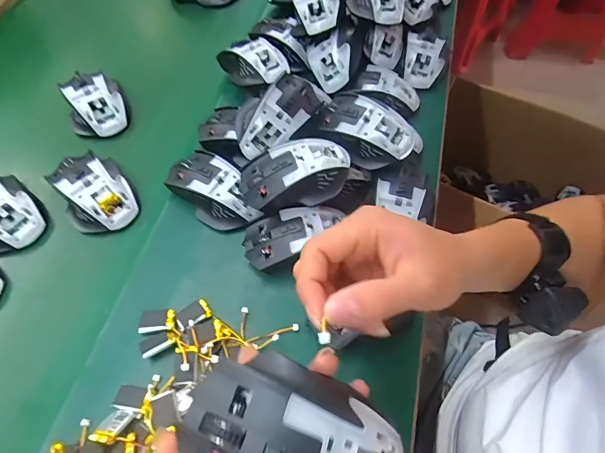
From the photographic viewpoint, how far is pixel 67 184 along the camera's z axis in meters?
0.446

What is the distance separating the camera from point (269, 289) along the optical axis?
41.7 centimetres

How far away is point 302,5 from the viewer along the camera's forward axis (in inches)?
20.67

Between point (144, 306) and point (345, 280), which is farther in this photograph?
point (144, 306)

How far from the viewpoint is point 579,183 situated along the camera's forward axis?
1239 mm

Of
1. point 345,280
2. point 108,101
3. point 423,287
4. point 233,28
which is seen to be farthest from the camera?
point 233,28

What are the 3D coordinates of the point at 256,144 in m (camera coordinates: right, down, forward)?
(-0.051, -0.092, 0.457)

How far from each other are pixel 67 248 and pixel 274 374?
0.345 metres

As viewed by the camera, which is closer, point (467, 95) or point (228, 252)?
point (228, 252)

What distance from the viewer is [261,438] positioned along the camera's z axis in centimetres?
18.4

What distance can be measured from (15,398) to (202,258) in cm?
20.5

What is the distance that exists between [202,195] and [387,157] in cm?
20.1

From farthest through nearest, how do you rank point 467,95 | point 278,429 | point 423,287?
point 467,95, point 423,287, point 278,429

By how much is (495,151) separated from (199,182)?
1.095 meters

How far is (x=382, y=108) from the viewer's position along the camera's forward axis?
1.443 feet

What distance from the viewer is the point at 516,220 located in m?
0.330

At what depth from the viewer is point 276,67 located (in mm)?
513

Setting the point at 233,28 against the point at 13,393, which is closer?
the point at 13,393

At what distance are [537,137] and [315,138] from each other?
1011 millimetres

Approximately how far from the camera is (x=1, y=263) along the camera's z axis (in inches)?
17.33

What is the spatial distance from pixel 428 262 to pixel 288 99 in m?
0.287

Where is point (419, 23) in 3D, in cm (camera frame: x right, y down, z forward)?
(17.0, -29.5, 58.1)

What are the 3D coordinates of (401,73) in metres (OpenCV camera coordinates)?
(0.135, -0.210, 0.547)
